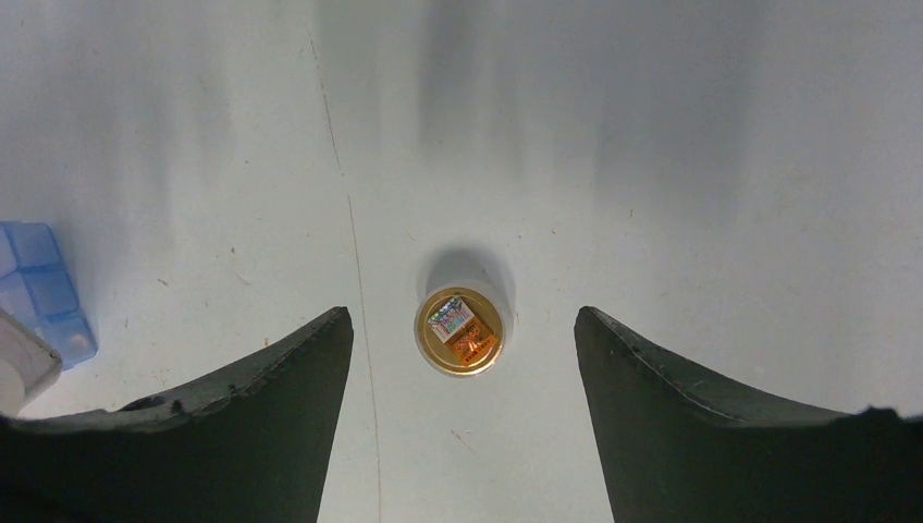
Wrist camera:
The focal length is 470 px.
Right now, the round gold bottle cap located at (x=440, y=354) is 5cm from the gripper tips.
